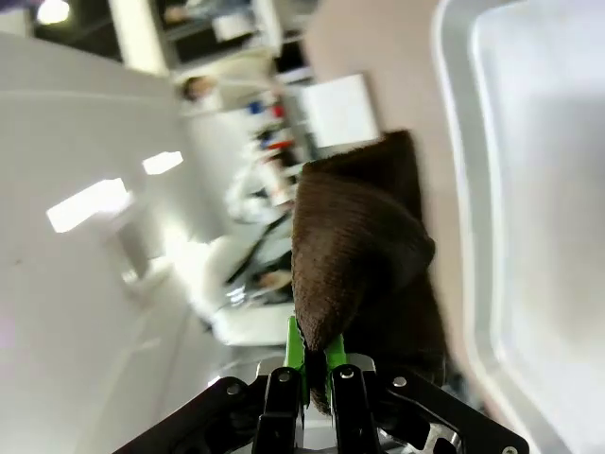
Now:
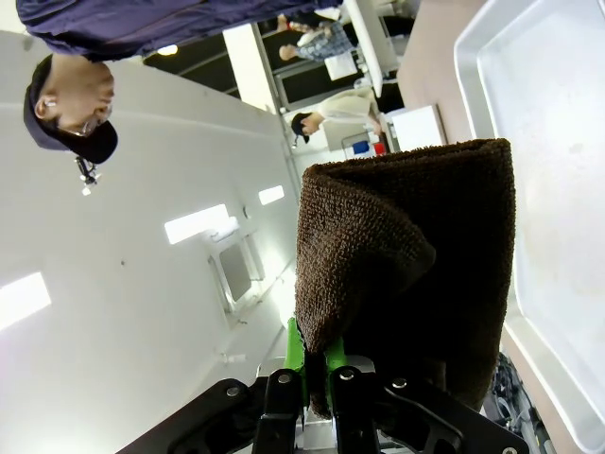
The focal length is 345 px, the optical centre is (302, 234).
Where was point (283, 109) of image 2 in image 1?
[173, 71]
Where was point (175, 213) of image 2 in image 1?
[65, 198]
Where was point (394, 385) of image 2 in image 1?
on the gripper
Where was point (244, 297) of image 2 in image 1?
[146, 278]
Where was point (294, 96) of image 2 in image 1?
[185, 58]
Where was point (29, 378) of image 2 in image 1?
out of view
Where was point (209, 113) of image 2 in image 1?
[97, 83]
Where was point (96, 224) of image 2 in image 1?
out of view
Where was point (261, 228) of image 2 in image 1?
[159, 200]
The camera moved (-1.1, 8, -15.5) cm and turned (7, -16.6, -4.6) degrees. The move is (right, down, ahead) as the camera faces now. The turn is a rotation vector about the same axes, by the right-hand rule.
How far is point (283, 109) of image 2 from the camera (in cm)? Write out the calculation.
Same point in image 1: (173, 71)
Lens distortion: too large to triangulate
Depth by eye ≈ 658.1 cm
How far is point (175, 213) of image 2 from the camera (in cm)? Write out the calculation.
Same point in image 1: (65, 198)
Lens distortion: too large to triangulate
Depth by eye ≈ 277.8 cm
